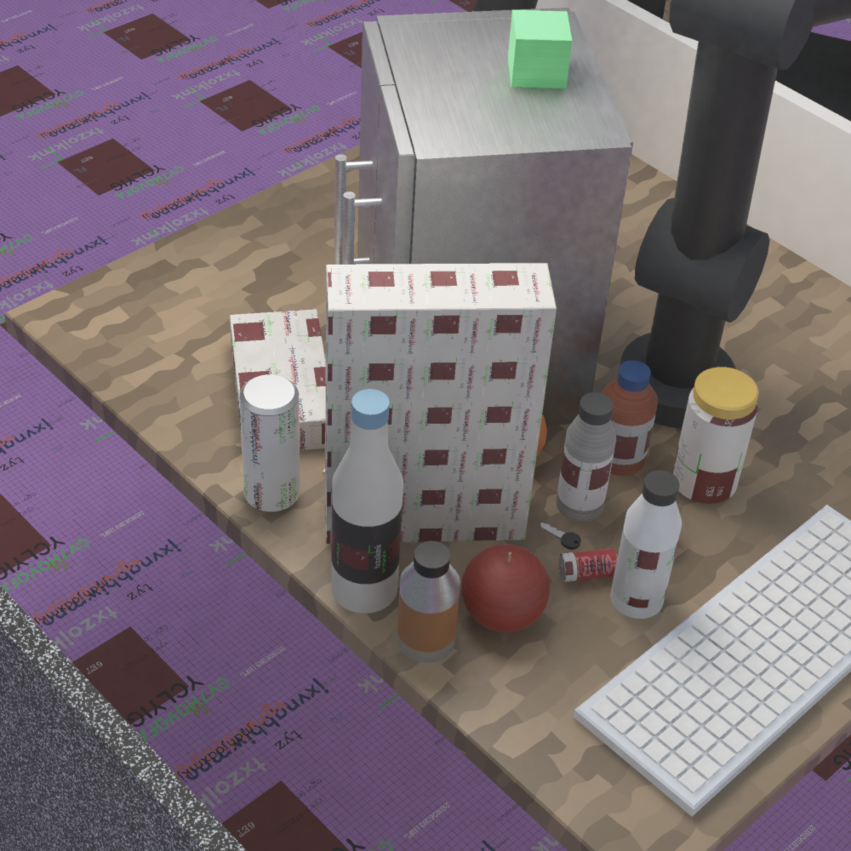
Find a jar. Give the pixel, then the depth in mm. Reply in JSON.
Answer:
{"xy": [716, 435], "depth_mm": 1471}

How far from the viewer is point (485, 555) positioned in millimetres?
1393

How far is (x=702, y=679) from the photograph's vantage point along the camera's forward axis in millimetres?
1372

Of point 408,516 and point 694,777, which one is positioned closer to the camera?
point 694,777

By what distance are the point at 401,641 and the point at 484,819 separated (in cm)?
67.7

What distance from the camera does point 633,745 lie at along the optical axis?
4.334 ft

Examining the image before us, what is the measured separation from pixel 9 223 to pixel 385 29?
1.46 metres

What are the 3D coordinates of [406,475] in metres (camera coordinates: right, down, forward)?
(-0.017, 0.044, 1.424)

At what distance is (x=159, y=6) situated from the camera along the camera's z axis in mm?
3346

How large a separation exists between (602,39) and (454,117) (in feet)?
1.86

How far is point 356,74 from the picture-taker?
10.479 ft

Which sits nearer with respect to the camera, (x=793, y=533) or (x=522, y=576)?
(x=522, y=576)

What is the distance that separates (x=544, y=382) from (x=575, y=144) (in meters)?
0.21

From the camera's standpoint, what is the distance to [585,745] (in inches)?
52.58

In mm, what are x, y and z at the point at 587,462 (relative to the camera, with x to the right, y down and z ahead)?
(148, 34, 1462)

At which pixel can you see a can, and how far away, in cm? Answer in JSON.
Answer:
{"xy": [270, 442], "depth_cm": 143.7}

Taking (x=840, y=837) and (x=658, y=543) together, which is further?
(x=840, y=837)

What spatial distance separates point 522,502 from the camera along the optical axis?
1460 millimetres

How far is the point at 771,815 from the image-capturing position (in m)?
2.01
